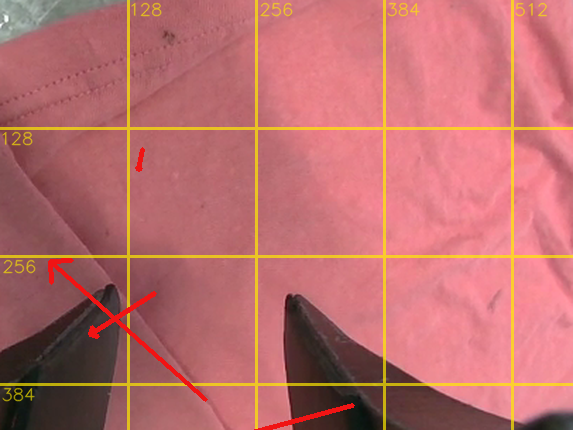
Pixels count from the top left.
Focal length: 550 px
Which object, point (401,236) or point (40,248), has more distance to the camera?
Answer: Point (401,236) sits farther back.
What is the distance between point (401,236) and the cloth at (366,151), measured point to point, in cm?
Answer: Straight line: 5.4 cm.
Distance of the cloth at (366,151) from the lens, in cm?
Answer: The cloth at (366,151) sits about 25.2 cm away.
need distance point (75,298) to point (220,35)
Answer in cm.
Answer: Roughly 10.5 cm in a straight line.
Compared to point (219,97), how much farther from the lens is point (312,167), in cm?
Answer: About 3.5 cm.
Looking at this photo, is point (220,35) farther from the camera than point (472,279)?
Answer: no
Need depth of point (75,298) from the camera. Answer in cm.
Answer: 18.6 cm from the camera.
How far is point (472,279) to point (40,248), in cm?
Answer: 24.4 cm or so.
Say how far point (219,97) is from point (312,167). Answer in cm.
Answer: Somewhere around 5.4 cm.
